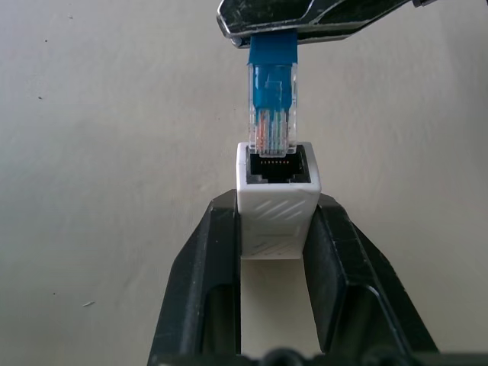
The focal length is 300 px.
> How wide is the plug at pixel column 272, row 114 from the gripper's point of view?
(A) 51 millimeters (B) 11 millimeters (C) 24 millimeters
(B)
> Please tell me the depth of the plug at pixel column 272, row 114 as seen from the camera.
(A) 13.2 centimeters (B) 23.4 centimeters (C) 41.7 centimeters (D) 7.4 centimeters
(D)
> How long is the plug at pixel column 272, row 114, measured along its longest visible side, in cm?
3.0 centimeters
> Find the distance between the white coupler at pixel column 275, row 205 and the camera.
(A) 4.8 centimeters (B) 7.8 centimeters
(B)
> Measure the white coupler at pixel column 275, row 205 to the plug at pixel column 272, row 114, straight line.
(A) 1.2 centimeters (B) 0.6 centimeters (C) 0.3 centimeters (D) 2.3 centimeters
(D)
